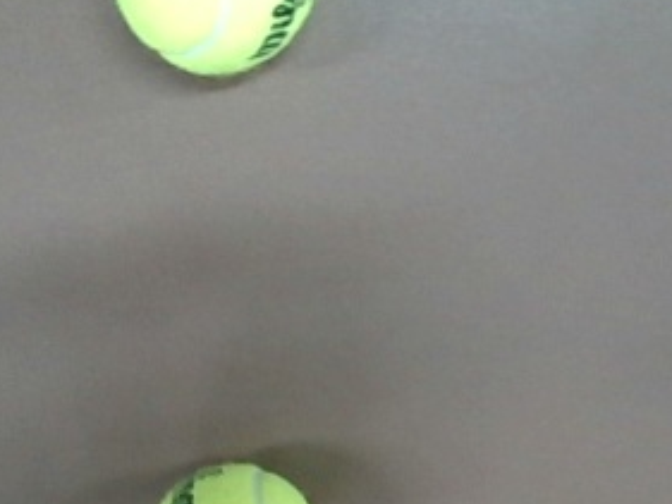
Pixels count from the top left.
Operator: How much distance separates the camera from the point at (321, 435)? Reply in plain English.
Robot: Measured from the camera, the point at (321, 435) is 37.2 cm away.
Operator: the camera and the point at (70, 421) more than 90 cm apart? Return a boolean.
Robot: false
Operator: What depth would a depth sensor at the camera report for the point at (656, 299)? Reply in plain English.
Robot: The point at (656, 299) appears at a camera distance of 36.3 cm.
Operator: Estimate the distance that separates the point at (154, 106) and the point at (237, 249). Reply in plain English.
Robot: The distance separating the point at (154, 106) and the point at (237, 249) is roughly 6.2 cm.
